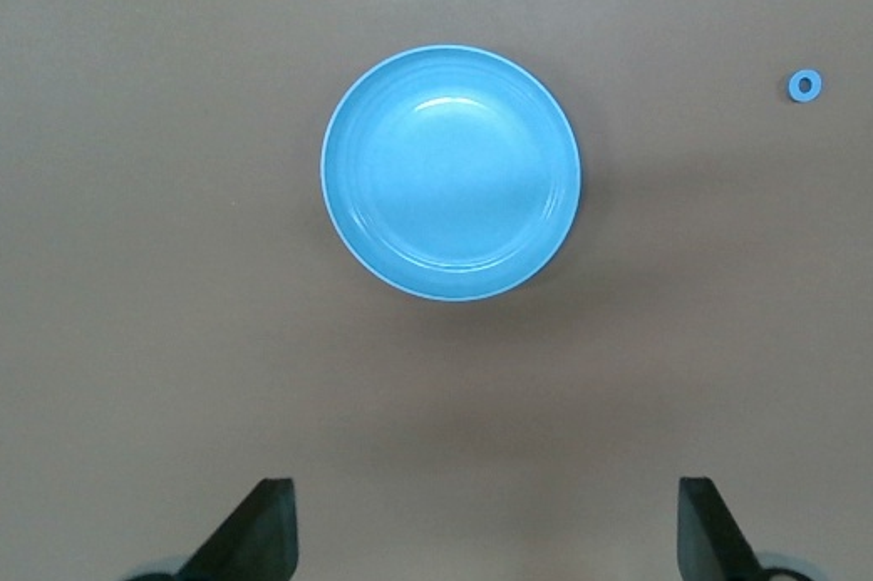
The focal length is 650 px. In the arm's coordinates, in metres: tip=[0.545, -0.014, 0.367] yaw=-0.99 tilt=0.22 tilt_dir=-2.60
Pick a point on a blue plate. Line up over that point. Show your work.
Blue plate: at (451, 164)
Going straight down, the gripper lands at: (519, 183)
Gap right in the image ≈ -0.054 m
Gap up in the image ≈ 0.015 m
Image right, in the arm's axes = (cos(yaw), sin(yaw)) = (cos(-0.99), sin(-0.99)) = (0.549, -0.836)
Image up, in the arm's axes = (-sin(yaw), cos(yaw)) = (0.836, 0.549)
Move = gap right × image right + gap up × image up = -0.054 × (0.549, -0.836) + 0.015 × (0.836, 0.549) = (-0.017, 0.053) m
Goal = tip + move = (0.545, -0.014) + (-0.017, 0.053) = (0.528, 0.039) m
Length of the move = √((-0.017)² + 0.053²) = 0.056 m
Lined up already (within 0.02 m)? 0.056 ≥ 0.02, so no
